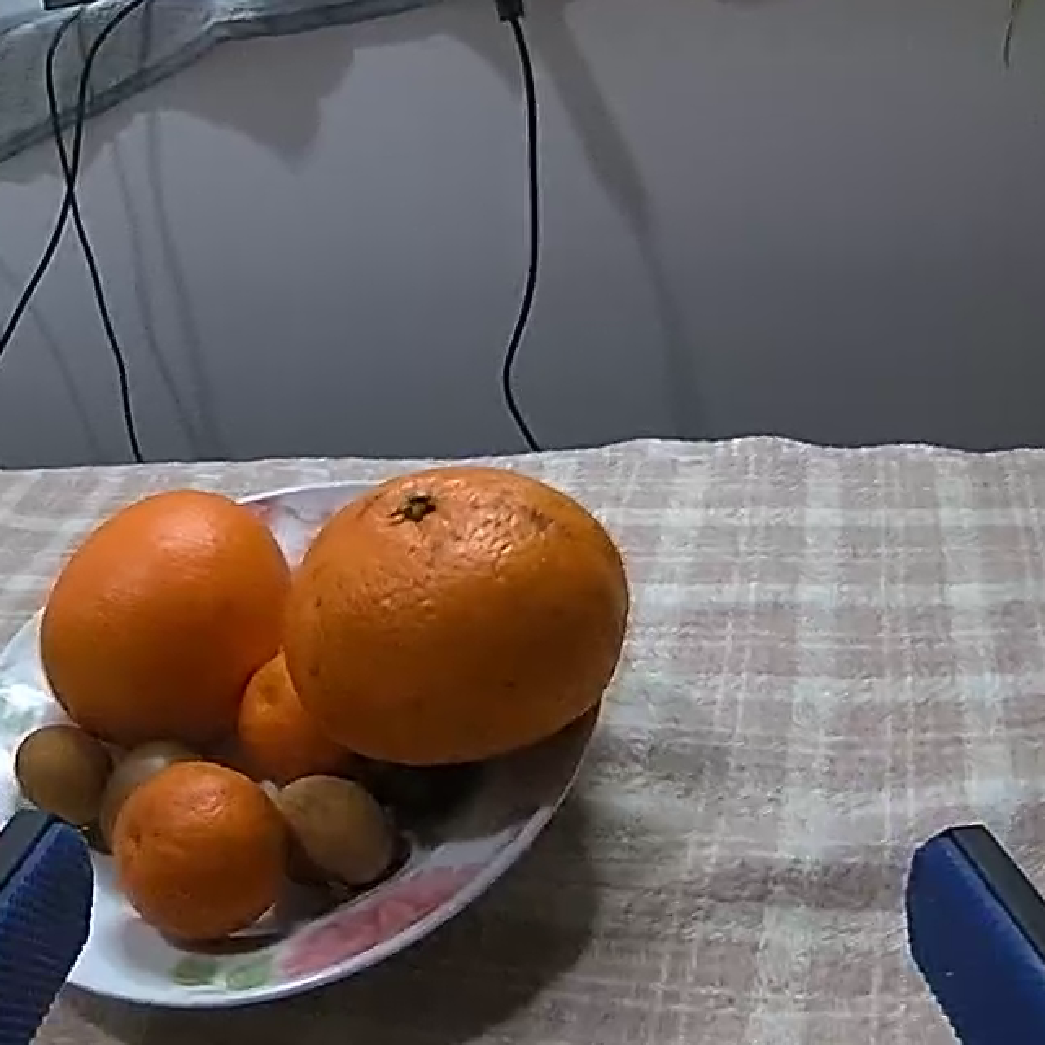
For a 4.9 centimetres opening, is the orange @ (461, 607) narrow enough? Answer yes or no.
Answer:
no
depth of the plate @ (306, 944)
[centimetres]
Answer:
19.5 centimetres
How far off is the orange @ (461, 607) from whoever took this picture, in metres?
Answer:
0.188 metres
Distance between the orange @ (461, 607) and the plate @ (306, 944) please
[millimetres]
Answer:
79 millimetres
